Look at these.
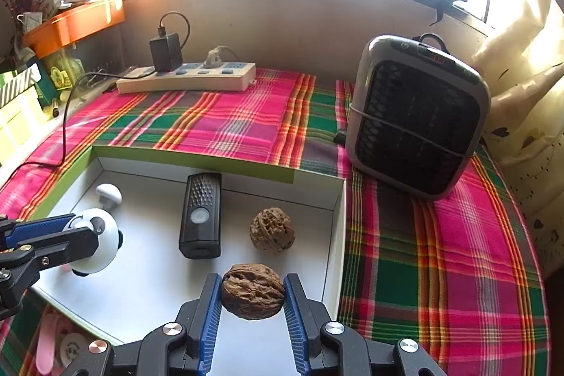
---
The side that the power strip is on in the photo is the left.
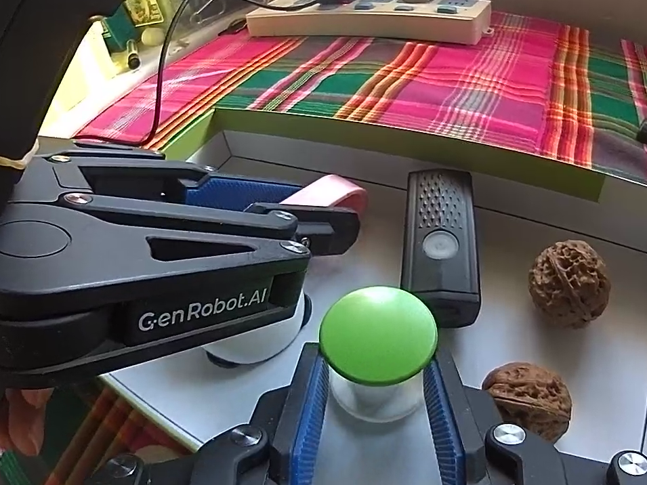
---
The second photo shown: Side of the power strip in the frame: right.
